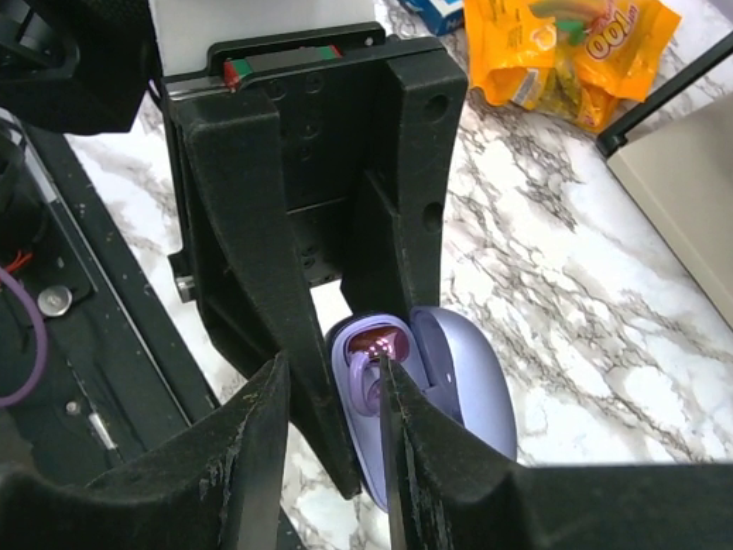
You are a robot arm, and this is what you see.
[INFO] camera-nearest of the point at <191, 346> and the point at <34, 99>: The point at <34, 99>.
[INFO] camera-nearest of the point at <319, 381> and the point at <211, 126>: The point at <211, 126>.
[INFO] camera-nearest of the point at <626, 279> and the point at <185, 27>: The point at <185, 27>.
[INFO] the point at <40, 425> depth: 46 cm.
